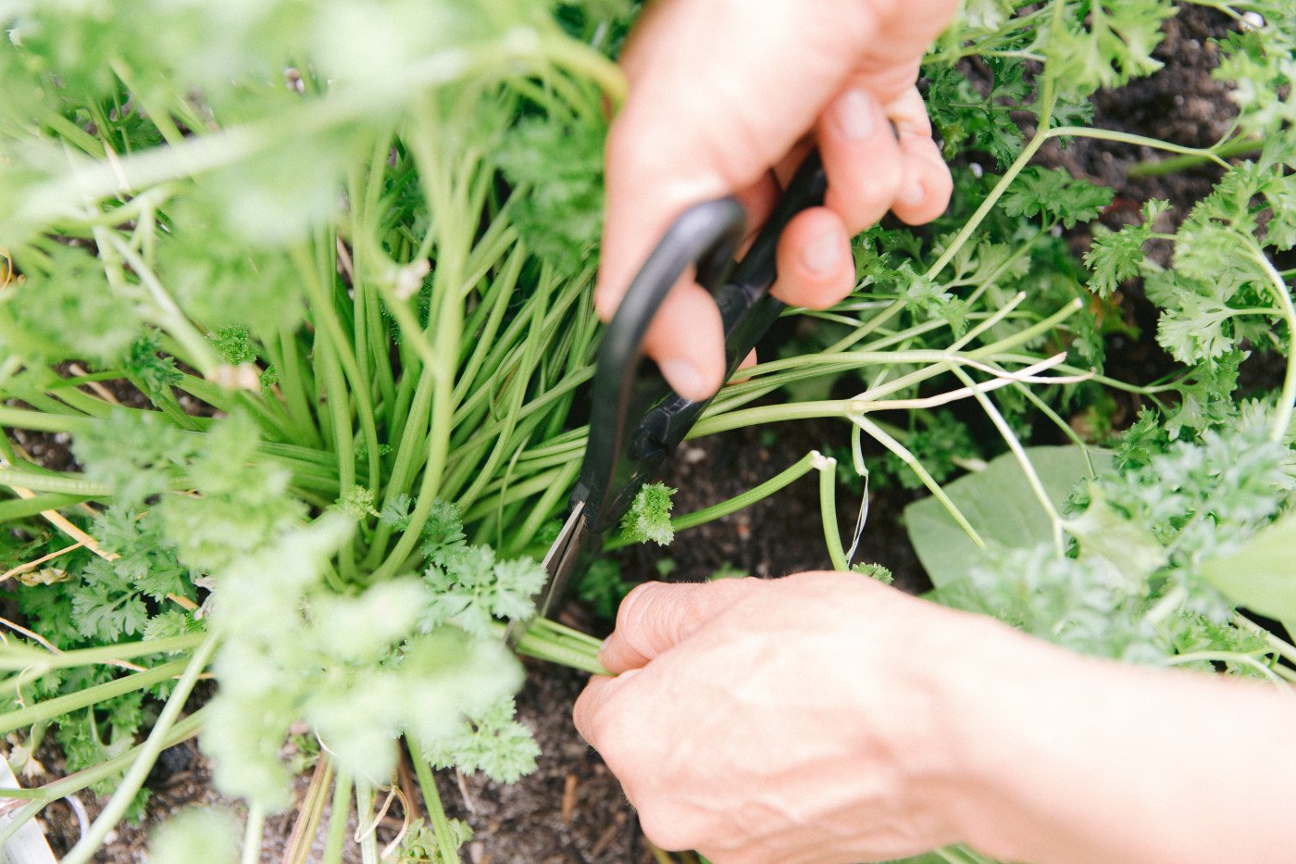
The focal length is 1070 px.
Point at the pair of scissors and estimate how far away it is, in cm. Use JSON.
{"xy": [641, 392], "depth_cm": 29.3}
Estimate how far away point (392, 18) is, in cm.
19.6
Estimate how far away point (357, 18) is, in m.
0.20
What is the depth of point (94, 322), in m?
0.26
